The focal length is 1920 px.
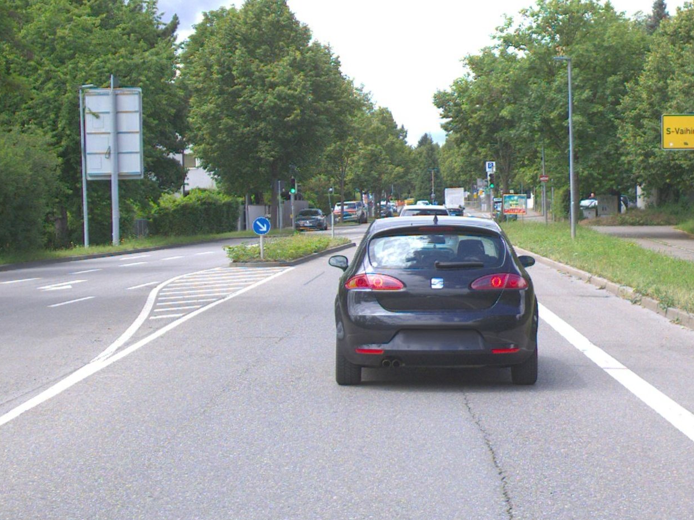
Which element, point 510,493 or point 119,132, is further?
point 119,132

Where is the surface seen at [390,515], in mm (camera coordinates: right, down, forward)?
(224, 1285, 9732)

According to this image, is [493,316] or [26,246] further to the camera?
[26,246]

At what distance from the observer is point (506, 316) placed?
1530cm

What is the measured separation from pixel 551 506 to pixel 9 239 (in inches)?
1760

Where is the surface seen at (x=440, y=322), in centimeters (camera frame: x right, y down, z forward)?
(74, 50, 1523)

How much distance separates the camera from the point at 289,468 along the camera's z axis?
1134 cm

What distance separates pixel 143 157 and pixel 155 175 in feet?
2.75

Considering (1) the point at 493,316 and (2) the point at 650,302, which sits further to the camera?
(2) the point at 650,302

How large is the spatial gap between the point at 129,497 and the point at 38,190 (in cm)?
4624

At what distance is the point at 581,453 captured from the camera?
475 inches

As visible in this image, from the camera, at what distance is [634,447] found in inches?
486

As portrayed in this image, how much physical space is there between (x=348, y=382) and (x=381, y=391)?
904 mm

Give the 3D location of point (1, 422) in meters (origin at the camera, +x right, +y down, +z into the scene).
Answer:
(-2.45, 1.15, 13.74)

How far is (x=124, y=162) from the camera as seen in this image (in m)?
75.2

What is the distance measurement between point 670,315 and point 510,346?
37.8ft

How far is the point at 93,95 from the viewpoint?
251 ft

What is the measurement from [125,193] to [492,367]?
64.9 meters

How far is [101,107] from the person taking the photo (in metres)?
76.7

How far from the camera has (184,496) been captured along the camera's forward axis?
10352 millimetres

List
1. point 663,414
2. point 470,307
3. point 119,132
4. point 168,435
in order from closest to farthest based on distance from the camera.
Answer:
1. point 168,435
2. point 663,414
3. point 470,307
4. point 119,132

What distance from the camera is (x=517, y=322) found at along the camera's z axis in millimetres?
15284

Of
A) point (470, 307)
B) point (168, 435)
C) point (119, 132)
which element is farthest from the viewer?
point (119, 132)
